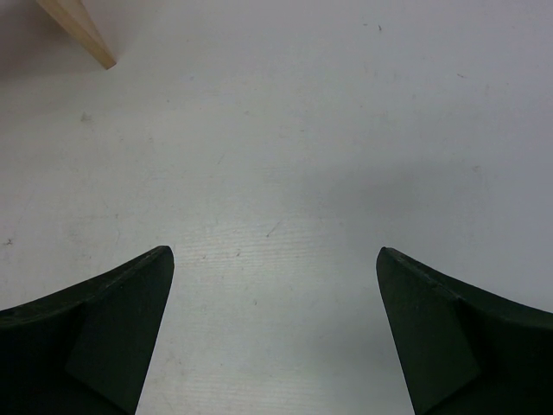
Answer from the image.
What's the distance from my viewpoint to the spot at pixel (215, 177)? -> 376 millimeters.
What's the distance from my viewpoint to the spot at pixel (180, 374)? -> 334 millimeters.
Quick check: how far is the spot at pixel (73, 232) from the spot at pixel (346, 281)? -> 307 millimeters.
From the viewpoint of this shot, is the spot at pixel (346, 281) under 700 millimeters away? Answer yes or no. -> Yes.
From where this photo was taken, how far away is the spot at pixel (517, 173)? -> 331 millimeters.
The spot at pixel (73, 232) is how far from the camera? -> 386 millimeters.
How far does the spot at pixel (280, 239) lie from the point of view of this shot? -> 350 millimeters.
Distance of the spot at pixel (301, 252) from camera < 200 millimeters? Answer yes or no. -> No.
